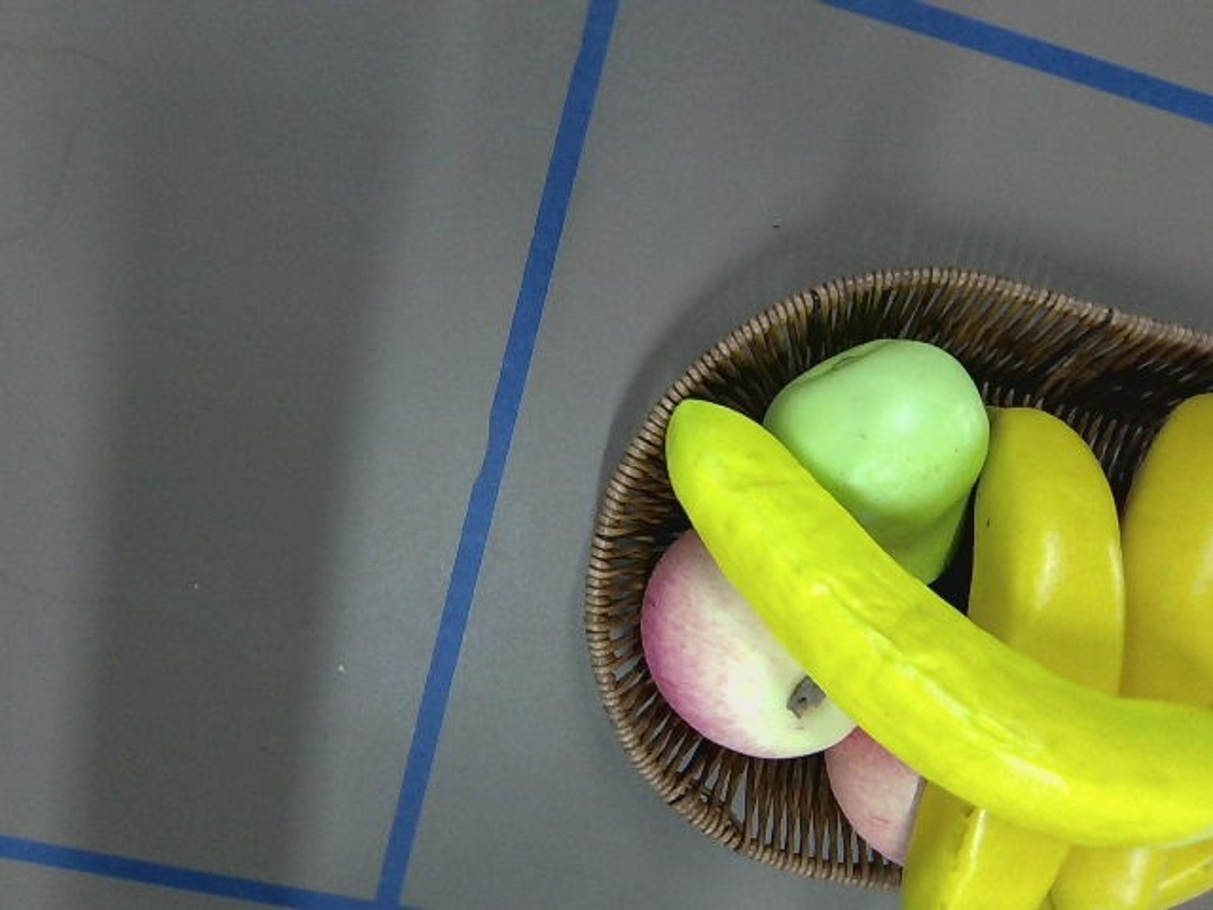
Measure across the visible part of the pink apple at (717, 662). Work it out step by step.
Physical span ≈ 7.4 cm
Endpoints: (650, 582), (797, 757)
Apparent span = √((797 - 650)² + (757 - 582)²) = 229 px
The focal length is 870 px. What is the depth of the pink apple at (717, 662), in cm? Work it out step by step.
Depth = focal length × physical span / apparent span = 870 × 7.4 / 229 = 28.1 cm
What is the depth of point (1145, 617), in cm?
25.4
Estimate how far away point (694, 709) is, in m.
0.28
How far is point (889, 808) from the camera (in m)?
0.29
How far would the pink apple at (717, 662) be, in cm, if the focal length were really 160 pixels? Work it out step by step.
Depth = focal length × physical span / apparent span = 160 × 7.4 / 229 = 5.2 cm
